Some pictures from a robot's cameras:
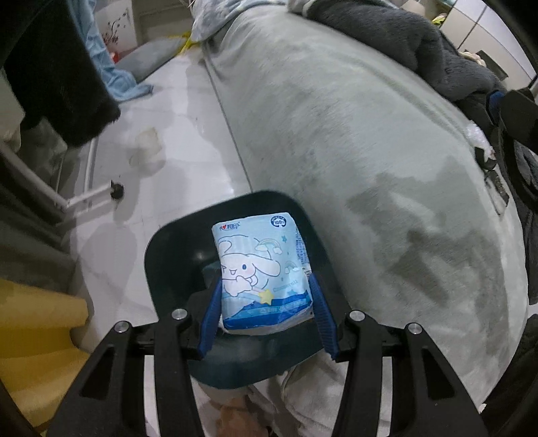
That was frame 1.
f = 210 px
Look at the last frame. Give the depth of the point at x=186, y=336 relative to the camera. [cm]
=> 6.6
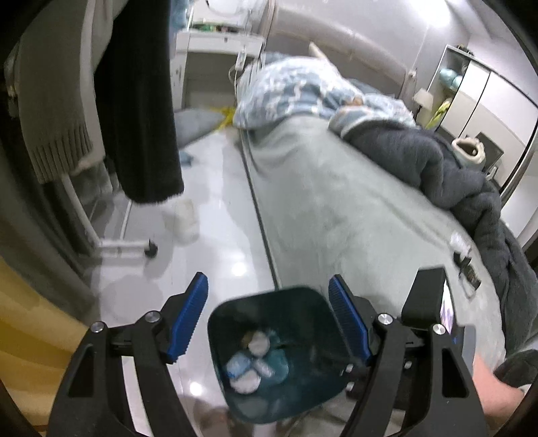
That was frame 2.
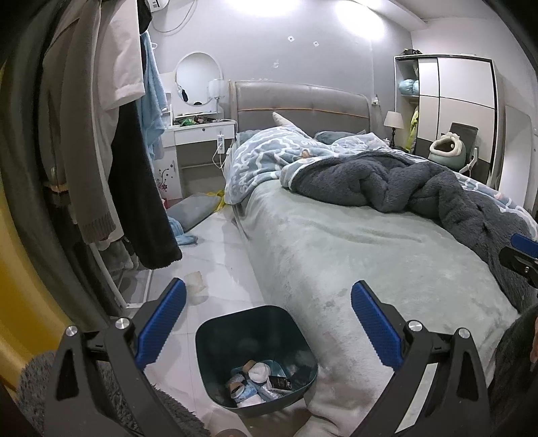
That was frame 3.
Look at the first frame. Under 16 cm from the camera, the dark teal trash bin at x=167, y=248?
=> No
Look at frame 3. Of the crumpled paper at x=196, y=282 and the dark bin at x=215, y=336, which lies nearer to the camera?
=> dark bin
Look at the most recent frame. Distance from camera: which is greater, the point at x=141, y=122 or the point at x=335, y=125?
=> point at x=335, y=125
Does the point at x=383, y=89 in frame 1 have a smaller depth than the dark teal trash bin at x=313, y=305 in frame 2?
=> Yes
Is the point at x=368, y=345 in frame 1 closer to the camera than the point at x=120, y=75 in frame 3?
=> Yes
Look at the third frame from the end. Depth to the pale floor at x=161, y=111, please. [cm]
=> 65.3
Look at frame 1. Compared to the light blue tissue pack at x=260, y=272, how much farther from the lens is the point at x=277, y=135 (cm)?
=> 17.8
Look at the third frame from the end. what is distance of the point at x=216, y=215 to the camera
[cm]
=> 26.4
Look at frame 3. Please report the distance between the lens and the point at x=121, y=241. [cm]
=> 64.4
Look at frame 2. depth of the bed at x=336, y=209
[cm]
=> 36.9
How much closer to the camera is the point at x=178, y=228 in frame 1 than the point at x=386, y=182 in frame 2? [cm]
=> 14.3
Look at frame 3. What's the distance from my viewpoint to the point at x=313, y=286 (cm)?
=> 35.3
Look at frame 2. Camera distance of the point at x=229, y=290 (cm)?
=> 61.4
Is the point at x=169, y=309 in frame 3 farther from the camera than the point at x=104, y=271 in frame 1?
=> No
